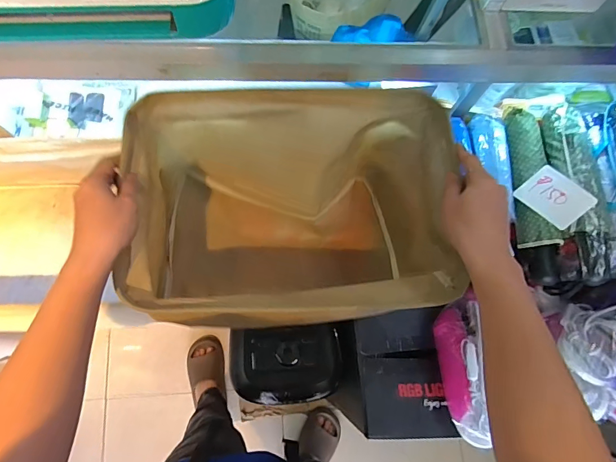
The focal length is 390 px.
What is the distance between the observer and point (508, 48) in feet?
1.852

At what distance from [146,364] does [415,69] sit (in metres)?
1.245

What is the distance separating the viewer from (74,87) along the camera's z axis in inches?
29.52

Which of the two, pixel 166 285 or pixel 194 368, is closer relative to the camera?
pixel 166 285

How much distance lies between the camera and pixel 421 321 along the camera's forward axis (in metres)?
0.767

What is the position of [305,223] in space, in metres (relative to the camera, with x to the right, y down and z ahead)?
(-0.006, -0.014, 0.683)

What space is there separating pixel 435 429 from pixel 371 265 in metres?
0.314

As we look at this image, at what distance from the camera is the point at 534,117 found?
67.0 cm

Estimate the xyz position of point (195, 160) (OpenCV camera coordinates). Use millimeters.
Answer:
(-194, -121, 646)

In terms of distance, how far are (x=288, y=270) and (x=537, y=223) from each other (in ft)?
1.299

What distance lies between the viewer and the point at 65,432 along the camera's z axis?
344 millimetres

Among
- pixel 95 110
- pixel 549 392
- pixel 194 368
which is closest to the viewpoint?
pixel 549 392

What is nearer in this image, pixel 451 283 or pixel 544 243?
pixel 451 283

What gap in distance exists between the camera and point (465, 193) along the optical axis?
454mm

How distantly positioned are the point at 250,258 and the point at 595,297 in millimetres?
632

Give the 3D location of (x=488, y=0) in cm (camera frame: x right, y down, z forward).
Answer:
(25.5, -32.8, 56.8)

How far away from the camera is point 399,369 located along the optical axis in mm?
740

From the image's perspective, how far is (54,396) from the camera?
0.337m

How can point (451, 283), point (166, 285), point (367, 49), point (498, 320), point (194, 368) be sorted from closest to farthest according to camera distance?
point (498, 320), point (451, 283), point (367, 49), point (166, 285), point (194, 368)

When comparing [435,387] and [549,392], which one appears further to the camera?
[435,387]

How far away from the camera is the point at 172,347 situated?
4.353 feet

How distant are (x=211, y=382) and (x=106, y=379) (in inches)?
14.24

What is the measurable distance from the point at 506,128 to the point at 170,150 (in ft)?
1.809
